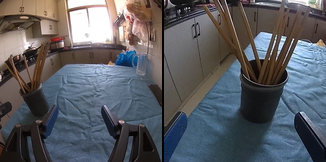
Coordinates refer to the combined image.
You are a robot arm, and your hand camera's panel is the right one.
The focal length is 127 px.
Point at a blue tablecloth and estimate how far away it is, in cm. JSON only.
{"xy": [314, 82], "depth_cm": 34.2}
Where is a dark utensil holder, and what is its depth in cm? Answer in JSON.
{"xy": [264, 97], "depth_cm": 19.0}
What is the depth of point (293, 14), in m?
1.31
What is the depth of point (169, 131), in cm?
7.5
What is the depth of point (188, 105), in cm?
112.9
